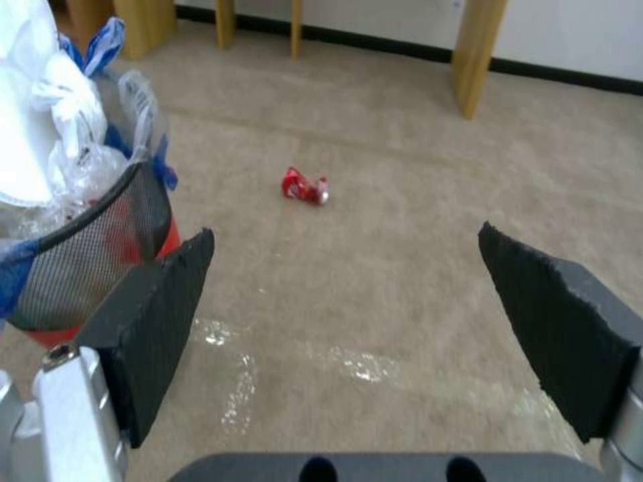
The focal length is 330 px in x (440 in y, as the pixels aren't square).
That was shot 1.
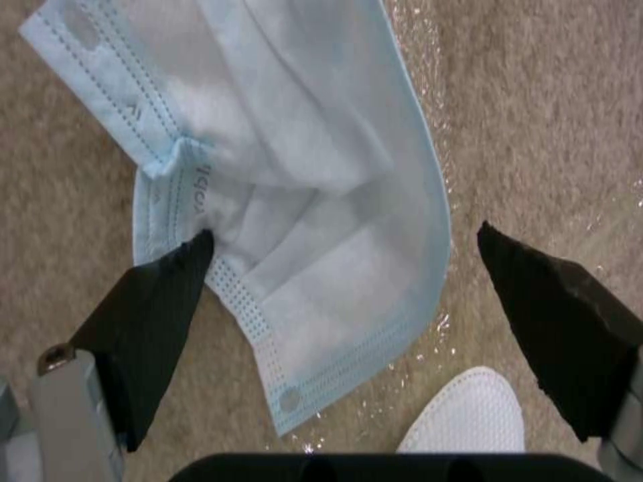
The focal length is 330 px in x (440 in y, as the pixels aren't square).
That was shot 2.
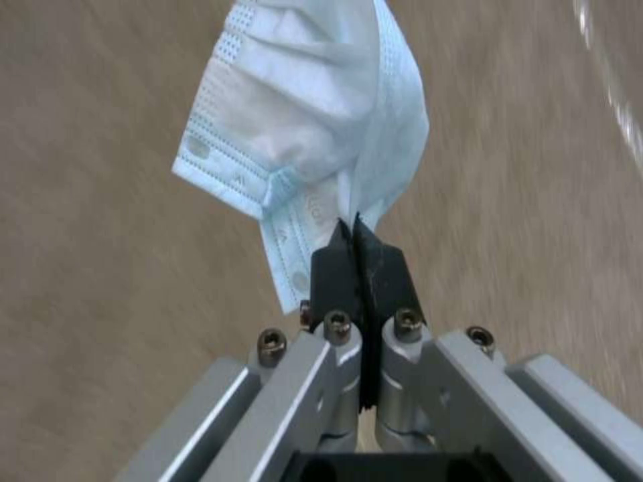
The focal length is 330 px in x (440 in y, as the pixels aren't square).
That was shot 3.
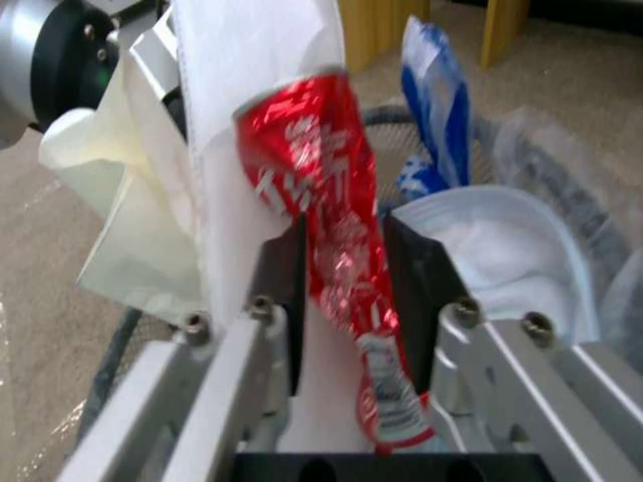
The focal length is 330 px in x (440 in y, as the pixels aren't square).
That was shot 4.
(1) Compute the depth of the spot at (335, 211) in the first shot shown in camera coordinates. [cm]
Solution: 85.7 centimeters
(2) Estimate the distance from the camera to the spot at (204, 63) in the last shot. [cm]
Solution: 16.3 centimeters
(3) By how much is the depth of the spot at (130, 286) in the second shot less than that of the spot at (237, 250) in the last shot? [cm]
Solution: 6.2 centimeters
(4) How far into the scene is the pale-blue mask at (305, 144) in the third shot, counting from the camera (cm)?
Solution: 13.1 centimeters
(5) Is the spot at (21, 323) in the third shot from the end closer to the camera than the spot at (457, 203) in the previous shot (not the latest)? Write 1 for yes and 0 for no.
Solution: 1
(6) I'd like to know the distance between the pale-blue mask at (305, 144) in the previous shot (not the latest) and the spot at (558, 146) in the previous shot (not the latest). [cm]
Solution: 53.7 centimeters
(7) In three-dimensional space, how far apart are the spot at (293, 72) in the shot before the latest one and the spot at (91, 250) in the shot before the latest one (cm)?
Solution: 26.9 centimeters
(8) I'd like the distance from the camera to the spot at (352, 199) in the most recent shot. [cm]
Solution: 13.1 centimeters
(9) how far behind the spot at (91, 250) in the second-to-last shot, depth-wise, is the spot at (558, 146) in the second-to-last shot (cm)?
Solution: 20.9 centimeters
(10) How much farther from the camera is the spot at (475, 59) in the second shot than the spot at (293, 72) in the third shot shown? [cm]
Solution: 2.7 centimeters
